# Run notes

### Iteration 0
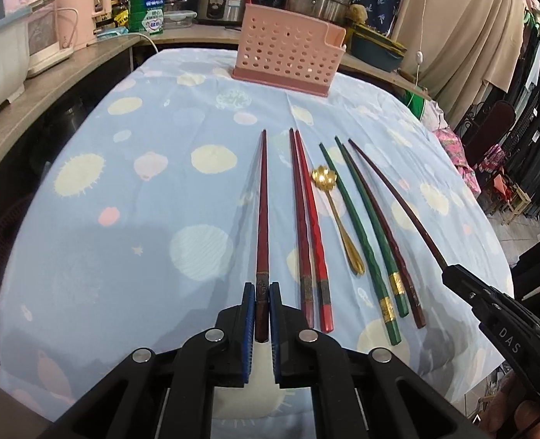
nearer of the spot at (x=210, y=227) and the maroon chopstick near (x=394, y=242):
spot at (x=210, y=227)

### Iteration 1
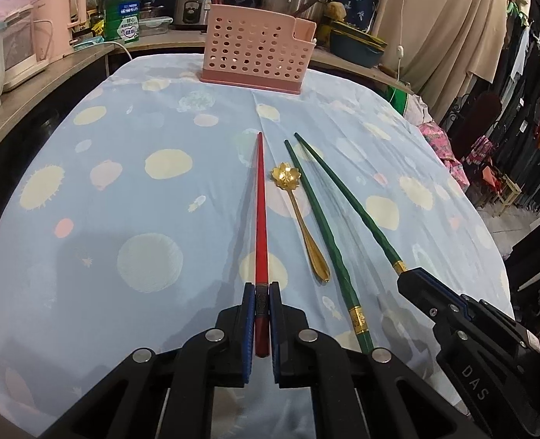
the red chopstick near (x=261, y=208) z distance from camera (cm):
18.0
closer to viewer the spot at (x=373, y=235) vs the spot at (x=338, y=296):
spot at (x=338, y=296)
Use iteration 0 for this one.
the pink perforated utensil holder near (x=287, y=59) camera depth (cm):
34.0

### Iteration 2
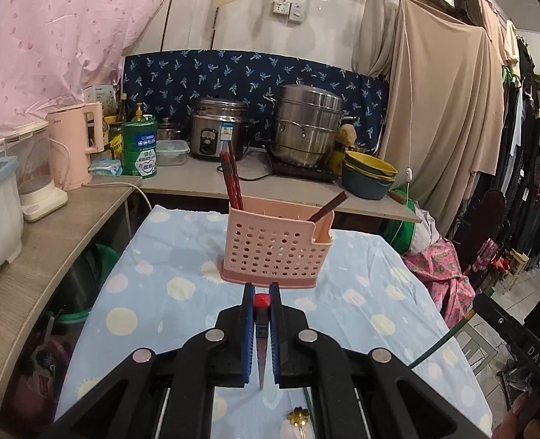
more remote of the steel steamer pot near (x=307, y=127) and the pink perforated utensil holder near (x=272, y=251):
steel steamer pot

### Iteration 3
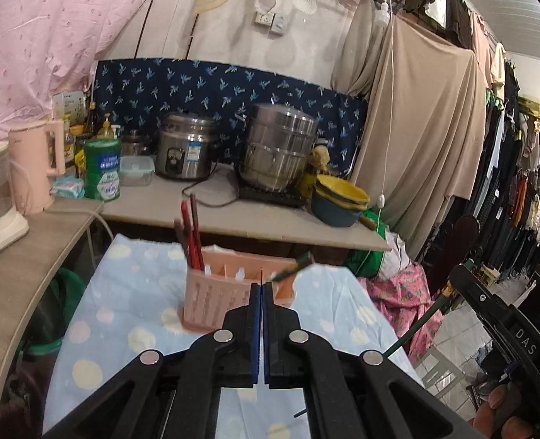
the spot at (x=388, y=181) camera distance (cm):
123.0
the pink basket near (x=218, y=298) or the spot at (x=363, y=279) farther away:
spot at (x=363, y=279)
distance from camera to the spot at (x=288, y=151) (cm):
83.1
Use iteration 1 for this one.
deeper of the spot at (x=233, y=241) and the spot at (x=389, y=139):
spot at (x=389, y=139)
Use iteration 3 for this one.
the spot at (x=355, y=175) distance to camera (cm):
119.6
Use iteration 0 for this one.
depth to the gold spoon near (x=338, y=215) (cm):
21.8
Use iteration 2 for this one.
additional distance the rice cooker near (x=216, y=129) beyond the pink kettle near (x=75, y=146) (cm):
40.3
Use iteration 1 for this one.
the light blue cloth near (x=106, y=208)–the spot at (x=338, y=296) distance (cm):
19.4
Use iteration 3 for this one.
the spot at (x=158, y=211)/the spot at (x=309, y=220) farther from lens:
spot at (x=309, y=220)
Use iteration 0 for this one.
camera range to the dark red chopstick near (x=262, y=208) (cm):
19.1
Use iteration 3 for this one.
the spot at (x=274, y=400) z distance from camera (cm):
29.4
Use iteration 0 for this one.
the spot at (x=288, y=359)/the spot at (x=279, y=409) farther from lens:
spot at (x=279, y=409)
